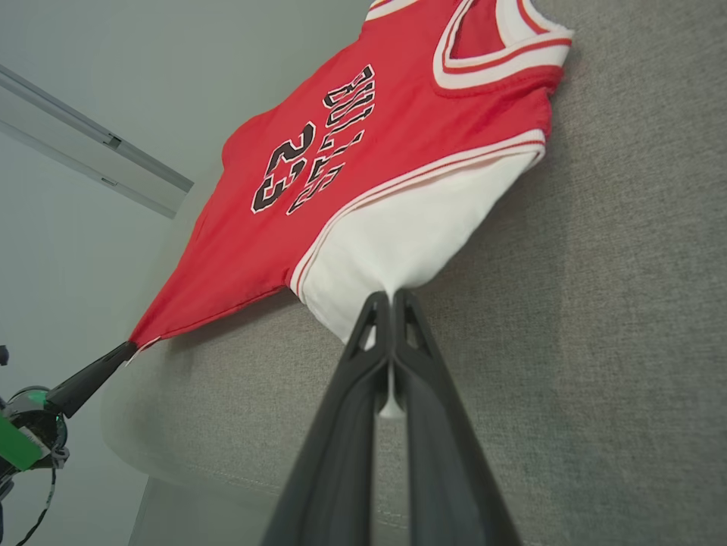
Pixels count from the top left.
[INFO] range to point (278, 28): 0.685m
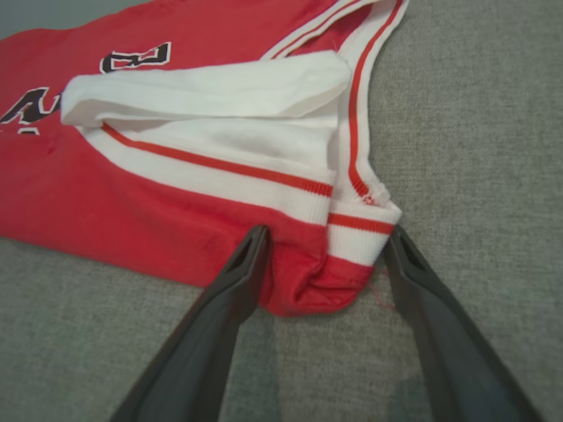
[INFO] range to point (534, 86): 0.101m
